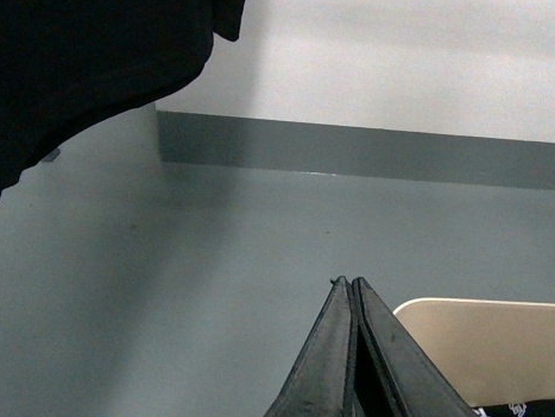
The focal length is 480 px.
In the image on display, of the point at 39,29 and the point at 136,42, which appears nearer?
the point at 39,29

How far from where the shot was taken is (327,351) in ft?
0.247

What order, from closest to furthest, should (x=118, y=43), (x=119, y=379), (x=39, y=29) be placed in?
(x=39, y=29), (x=118, y=43), (x=119, y=379)

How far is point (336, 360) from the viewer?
7.3 cm

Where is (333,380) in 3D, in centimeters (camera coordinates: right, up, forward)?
(0.8, -2.5, 6.9)

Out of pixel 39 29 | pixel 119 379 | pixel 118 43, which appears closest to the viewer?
pixel 39 29

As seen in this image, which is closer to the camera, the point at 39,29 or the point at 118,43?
the point at 39,29

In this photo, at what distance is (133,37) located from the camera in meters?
0.297

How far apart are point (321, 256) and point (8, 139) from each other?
0.658 meters

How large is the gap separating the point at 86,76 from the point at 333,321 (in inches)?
9.91

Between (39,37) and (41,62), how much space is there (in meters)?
0.013

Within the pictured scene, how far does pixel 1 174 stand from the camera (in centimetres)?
22.6

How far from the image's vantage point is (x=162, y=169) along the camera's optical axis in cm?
105.9

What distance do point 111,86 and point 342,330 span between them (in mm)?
262

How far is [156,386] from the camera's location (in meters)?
0.631

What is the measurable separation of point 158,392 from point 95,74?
1.534 ft

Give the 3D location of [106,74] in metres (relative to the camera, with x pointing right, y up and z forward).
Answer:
(-0.103, 0.081, 0.291)

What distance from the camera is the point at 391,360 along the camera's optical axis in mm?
73

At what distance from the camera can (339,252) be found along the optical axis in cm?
85.1

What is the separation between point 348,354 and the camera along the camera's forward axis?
7.6 cm

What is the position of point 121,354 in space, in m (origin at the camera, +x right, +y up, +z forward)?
(-0.216, -0.203, 0.669)

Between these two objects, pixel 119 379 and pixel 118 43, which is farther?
pixel 119 379
